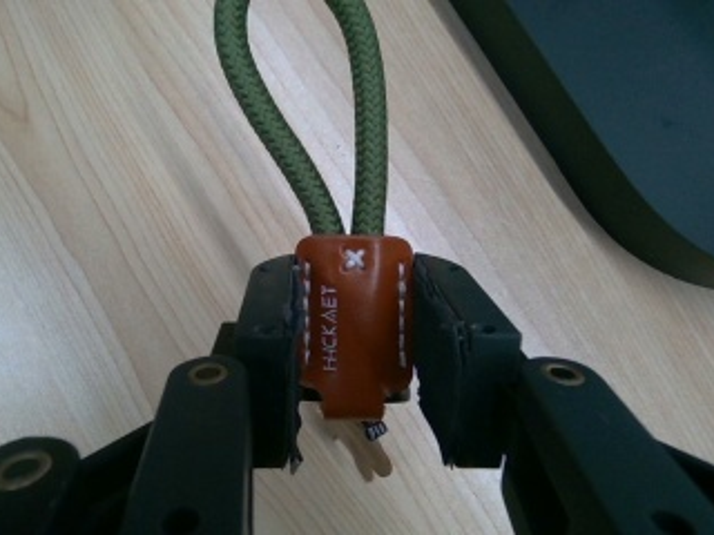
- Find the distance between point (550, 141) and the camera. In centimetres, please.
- 20.6 centimetres
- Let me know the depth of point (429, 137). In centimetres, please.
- 20.6 centimetres
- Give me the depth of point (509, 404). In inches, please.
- 3.0 inches
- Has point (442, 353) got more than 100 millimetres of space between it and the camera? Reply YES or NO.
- NO
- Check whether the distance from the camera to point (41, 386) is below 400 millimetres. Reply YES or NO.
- YES
